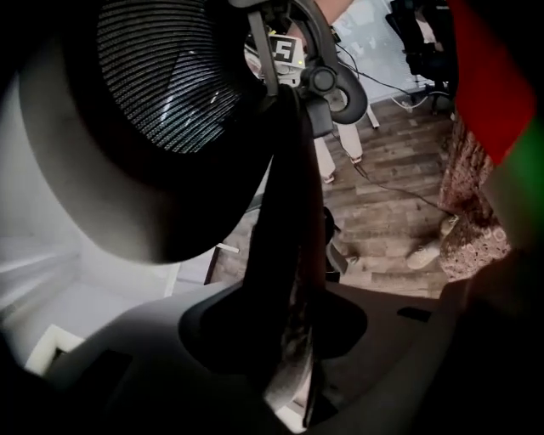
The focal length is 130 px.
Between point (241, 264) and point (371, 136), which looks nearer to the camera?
point (371, 136)

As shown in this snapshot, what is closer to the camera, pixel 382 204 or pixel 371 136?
pixel 382 204

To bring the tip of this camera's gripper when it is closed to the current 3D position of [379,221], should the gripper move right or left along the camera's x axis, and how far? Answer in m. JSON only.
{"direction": "right", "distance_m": 0.733}

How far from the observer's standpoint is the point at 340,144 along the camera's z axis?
125.9 centimetres

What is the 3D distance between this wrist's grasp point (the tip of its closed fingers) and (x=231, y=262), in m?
1.818

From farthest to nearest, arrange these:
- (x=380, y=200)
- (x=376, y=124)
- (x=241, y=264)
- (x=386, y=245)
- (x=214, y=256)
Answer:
(x=214, y=256), (x=241, y=264), (x=376, y=124), (x=380, y=200), (x=386, y=245)

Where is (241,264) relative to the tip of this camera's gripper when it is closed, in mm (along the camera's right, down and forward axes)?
(-401, 563, 1471)

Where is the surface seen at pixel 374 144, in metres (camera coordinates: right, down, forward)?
(0.988, -0.701, 0.948)

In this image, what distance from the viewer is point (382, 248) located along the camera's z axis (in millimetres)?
664

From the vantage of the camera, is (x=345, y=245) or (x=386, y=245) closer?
(x=386, y=245)

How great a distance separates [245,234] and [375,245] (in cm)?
152.9

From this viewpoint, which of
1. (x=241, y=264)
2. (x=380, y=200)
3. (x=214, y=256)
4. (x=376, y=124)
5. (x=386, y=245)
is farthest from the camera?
(x=214, y=256)

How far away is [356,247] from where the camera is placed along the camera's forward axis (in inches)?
31.05

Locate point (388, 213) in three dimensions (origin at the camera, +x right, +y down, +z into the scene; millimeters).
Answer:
(801, -24, 703)

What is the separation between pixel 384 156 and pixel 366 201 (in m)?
0.482

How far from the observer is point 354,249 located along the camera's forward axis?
0.793 meters

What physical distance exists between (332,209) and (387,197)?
442 mm

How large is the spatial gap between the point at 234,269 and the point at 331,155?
1.886m

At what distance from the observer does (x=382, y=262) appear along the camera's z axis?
63.3 centimetres

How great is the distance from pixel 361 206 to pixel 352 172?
36.9 centimetres

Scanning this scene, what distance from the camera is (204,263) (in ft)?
5.991

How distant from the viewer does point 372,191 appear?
0.841m

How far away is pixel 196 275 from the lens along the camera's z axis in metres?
1.732

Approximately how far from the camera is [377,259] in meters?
0.659

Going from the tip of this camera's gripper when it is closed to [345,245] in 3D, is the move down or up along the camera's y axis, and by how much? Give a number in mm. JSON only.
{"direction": "down", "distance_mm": 152}

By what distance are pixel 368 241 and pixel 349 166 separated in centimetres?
73.4

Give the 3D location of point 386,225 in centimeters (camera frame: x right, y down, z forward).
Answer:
(76.2, 5.6, 69.1)
